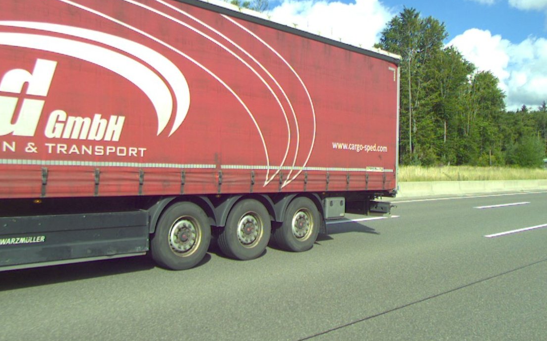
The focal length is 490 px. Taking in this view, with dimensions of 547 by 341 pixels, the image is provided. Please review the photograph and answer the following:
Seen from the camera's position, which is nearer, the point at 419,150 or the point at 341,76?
the point at 341,76

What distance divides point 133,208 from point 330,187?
13.1 ft

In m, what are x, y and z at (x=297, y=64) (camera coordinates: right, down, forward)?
(0.43, -1.79, 8.71)

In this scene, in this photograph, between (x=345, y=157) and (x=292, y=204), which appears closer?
(x=292, y=204)

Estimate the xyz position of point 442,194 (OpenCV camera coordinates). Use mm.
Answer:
(9261, 1265, 27995)

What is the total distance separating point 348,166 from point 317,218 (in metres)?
1.24

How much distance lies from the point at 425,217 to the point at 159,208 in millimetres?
10588

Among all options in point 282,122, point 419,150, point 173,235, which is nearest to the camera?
point 173,235

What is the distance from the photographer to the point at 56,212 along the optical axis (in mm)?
6050

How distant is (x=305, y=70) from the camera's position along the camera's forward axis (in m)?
8.86

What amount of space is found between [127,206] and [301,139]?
11.2ft

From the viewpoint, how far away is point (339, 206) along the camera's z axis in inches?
385

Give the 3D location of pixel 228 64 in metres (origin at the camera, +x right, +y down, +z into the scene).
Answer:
(-0.70, -1.59, 7.61)

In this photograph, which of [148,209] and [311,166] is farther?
[311,166]

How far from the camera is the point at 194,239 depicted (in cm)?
738

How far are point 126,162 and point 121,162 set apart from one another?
7 cm

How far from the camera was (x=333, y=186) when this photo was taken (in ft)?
31.0

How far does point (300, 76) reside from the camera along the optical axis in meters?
8.78

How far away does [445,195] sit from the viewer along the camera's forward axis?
27.7 metres

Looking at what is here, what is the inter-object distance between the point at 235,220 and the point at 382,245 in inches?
134

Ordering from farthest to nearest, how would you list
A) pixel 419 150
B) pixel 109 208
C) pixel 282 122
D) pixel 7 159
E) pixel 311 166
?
pixel 419 150, pixel 311 166, pixel 282 122, pixel 109 208, pixel 7 159

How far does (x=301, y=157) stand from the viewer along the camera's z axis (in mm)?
8799

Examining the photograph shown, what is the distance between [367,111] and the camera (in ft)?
33.5
